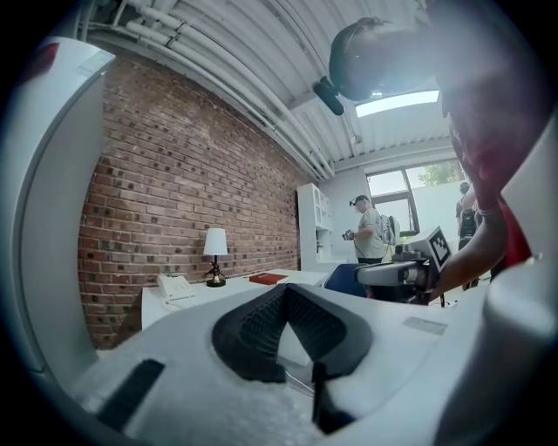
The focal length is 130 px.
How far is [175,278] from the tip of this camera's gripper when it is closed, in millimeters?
826

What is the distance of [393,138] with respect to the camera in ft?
6.158

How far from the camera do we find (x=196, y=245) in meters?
0.821

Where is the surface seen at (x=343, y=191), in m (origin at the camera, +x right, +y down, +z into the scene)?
(1.385, -0.689, 2.772)

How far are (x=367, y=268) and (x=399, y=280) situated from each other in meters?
0.052

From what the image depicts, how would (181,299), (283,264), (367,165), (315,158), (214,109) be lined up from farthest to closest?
(367,165) → (315,158) → (283,264) → (214,109) → (181,299)

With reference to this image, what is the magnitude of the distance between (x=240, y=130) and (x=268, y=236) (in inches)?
49.09

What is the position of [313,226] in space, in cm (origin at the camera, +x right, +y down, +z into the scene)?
(43.3, 6.0, 180.6)

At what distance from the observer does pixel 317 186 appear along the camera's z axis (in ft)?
10.124

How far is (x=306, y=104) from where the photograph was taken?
1.339 meters

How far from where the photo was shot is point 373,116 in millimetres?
1531

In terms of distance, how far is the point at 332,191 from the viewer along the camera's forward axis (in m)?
2.914

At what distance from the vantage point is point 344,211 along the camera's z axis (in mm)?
2699

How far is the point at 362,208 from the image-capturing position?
1.750 meters

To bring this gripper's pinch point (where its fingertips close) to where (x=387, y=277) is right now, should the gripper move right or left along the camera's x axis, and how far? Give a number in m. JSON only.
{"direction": "right", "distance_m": 0.144}

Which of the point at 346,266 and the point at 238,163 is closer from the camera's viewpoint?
the point at 346,266

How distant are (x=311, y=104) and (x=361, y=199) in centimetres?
148.5

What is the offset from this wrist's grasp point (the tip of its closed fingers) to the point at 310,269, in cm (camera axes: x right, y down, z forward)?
(38.2, 60.5, 161.6)

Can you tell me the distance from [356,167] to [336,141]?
0.841m

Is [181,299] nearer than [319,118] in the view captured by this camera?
Yes

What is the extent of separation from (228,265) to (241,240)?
0.246 metres

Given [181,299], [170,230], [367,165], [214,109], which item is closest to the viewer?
[181,299]

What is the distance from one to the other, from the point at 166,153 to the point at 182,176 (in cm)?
20.1

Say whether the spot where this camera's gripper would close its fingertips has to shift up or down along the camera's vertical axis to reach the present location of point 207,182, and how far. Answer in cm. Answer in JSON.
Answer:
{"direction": "up", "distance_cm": 36.4}

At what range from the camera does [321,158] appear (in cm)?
216.5

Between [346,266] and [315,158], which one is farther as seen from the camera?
[315,158]

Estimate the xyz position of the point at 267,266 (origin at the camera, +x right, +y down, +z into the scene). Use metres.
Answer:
(-0.163, 0.480, 1.373)
